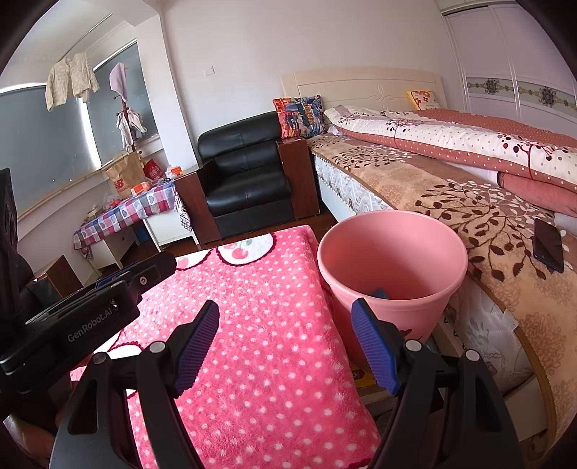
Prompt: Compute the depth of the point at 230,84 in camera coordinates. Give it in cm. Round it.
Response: 157 cm.

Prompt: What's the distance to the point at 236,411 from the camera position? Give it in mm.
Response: 175 mm.

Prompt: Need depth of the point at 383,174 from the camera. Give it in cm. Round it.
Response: 60 cm.

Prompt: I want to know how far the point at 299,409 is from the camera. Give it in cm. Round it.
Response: 17 cm.

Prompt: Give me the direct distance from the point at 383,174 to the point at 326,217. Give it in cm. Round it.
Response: 87 cm.

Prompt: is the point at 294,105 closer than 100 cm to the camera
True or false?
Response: False.

